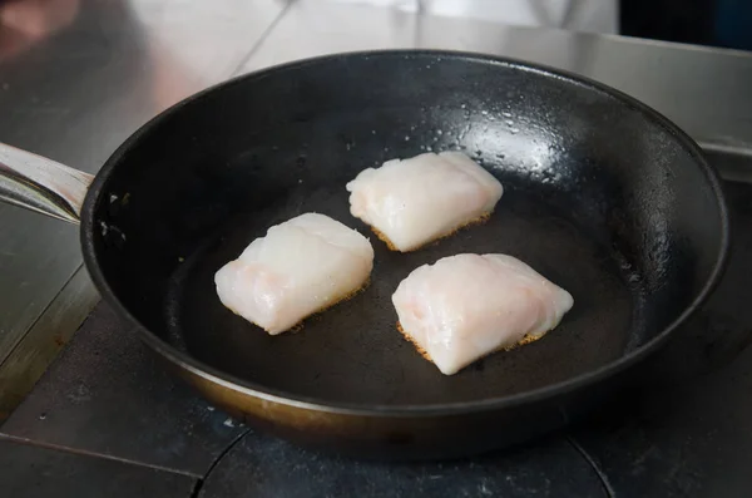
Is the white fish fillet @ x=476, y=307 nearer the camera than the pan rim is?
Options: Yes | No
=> No
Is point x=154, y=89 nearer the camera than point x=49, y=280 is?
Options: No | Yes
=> No
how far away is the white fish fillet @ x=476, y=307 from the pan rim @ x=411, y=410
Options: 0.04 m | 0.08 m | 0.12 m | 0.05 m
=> 0.12 m
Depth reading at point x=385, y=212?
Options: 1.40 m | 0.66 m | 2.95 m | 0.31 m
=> 0.66 m
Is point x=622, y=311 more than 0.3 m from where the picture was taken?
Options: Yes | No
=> Yes
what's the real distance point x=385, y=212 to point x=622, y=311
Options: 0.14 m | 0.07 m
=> 0.14 m
